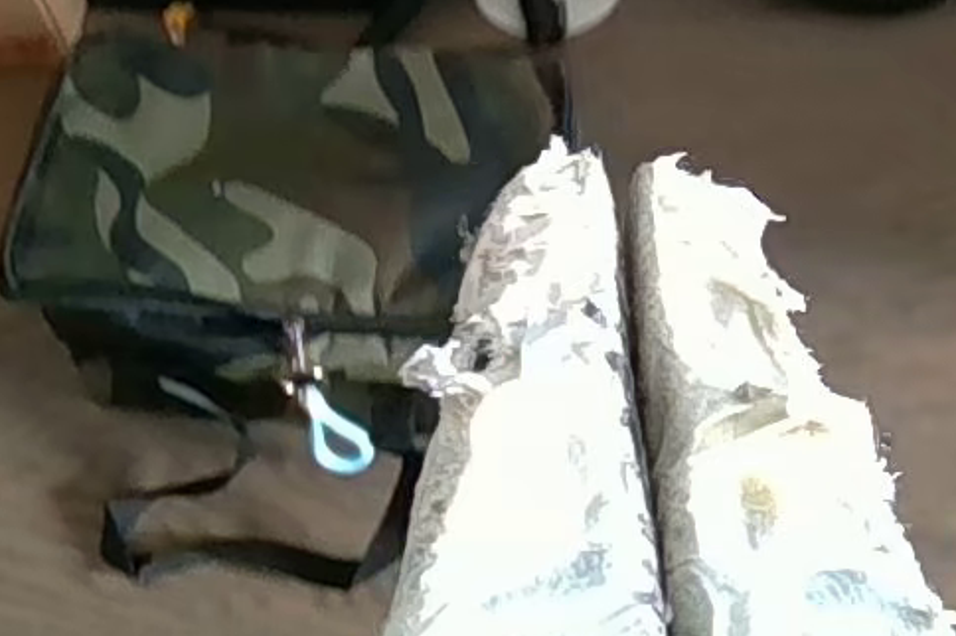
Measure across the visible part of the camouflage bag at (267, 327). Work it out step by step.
Real span ≈ 32.6 cm
Endpoints: (250, 568), (288, 42)
Span in pixels = √((288 - 250)² + (568 - 42)²) = 527 px
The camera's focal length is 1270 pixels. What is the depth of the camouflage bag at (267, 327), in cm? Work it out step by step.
Distance = focal length · real span / span in pixels = 1270 · 32.6 / 527 = 78.6 cm
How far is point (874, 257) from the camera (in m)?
0.880
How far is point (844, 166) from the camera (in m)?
0.924
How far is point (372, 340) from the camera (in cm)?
69.6
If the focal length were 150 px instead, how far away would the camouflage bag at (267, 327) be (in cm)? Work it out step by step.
Distance = focal length · real span / span in pixels = 150 · 32.6 / 527 = 9.3 cm
